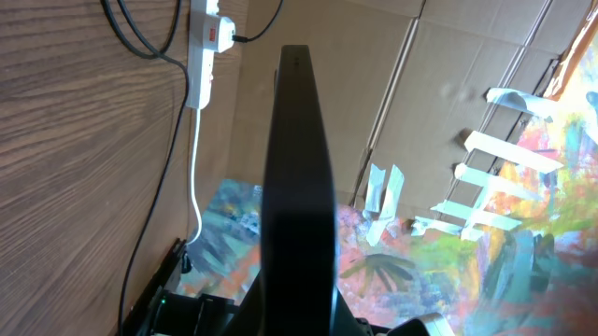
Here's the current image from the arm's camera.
### How far off is the point at (121, 165) from whoever took this picture?
348 mm.

### How far off is the point at (16, 26) from whoever took this picture?
189 mm.

### How far off is the point at (539, 206) from whoever took this picture?
1065 mm.

### How far off is the point at (222, 234) from whoever took this picture?
1142 mm.

### How far off is the point at (109, 267) from whoever took this picture?
371 mm.

### How far off is the point at (549, 262) from whoever took this picture?
1177 mm.

### Tell me the distance between the camera and the point at (109, 211).
345 mm.

### How far would I have to move to get from the point at (16, 26) to the point at (222, 234) in a straight line?
1017 mm.

